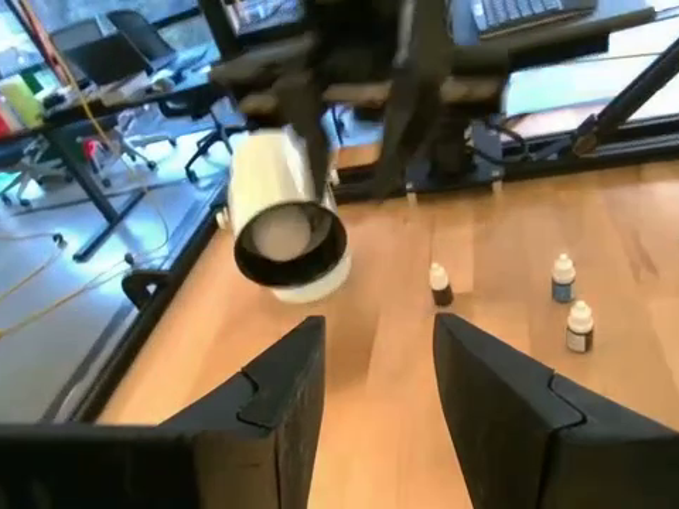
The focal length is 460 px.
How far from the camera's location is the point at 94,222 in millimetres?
3174

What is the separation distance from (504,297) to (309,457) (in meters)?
0.402

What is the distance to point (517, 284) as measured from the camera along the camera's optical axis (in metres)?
0.454

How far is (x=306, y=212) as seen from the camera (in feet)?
1.464

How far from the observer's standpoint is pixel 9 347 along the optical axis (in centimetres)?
226.6

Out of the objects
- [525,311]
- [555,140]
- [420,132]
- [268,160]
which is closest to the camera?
[420,132]

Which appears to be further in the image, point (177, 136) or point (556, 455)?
point (177, 136)

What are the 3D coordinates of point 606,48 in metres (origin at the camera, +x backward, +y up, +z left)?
(-0.751, 0.337, -0.436)

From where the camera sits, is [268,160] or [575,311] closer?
[575,311]

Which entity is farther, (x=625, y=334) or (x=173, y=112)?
(x=173, y=112)

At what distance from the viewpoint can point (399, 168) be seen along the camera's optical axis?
28.7 centimetres

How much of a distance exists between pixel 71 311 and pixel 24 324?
0.976 ft

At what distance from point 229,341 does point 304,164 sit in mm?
214

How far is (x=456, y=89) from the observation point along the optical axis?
28.7 centimetres

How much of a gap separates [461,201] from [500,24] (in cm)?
39.6

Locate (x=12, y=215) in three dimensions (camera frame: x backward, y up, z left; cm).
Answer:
(-378.7, 33.0, 277.8)

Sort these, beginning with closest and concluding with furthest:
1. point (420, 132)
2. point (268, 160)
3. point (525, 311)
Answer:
1. point (420, 132)
2. point (525, 311)
3. point (268, 160)

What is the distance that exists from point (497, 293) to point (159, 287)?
429mm

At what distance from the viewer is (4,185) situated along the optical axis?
165.65 inches

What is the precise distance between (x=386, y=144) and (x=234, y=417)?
248 millimetres

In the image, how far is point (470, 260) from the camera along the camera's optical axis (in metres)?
0.500

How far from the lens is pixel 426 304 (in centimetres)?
47.0

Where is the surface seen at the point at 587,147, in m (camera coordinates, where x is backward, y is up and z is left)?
(-0.540, 0.125, -0.291)
